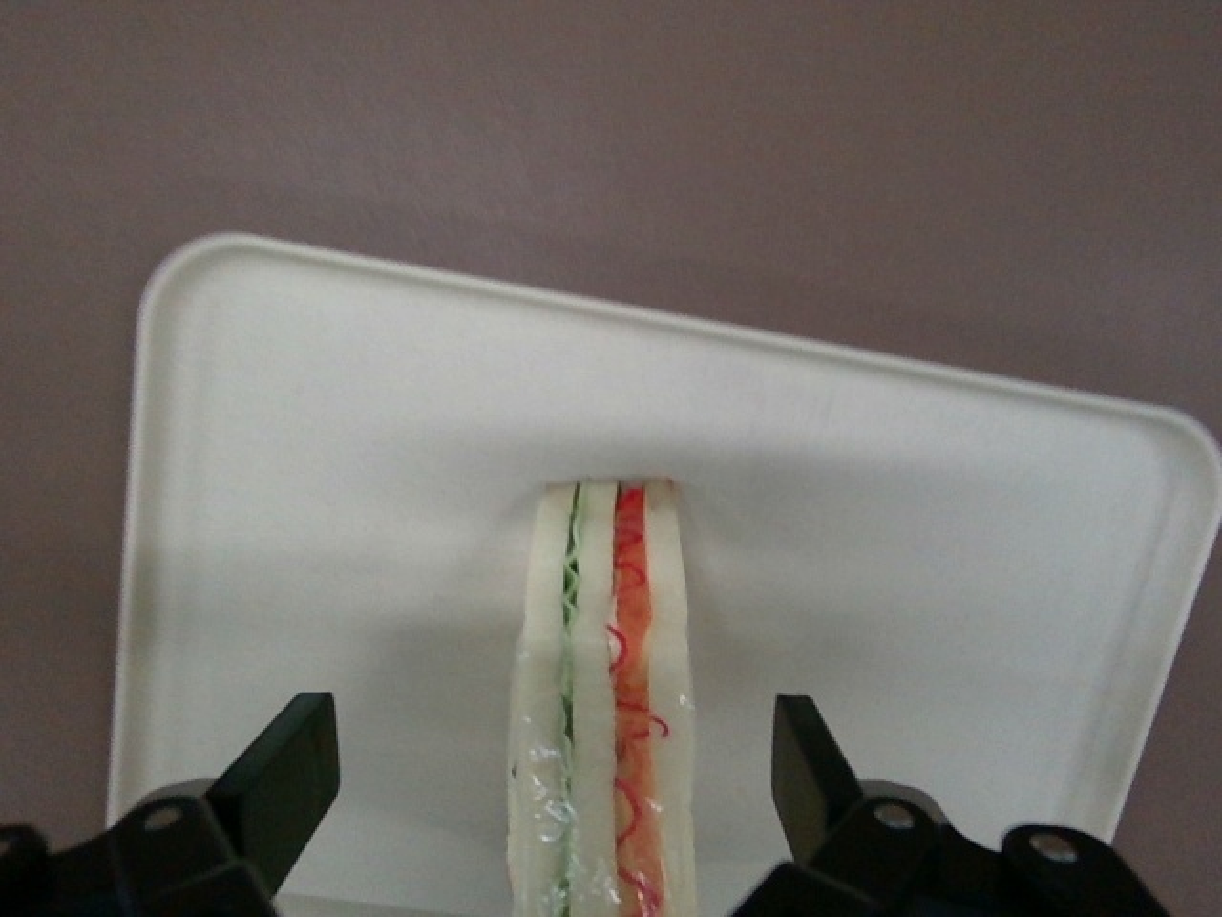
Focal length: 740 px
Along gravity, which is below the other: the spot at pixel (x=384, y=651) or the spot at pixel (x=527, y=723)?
spot at pixel (x=384, y=651)

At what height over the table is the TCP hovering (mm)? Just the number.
106

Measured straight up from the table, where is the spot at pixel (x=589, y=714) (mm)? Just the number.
88

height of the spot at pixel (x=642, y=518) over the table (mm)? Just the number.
27

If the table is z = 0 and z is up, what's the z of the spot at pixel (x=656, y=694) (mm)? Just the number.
83

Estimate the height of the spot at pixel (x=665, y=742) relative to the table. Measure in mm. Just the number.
89

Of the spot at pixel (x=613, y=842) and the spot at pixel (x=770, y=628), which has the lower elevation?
spot at pixel (x=770, y=628)

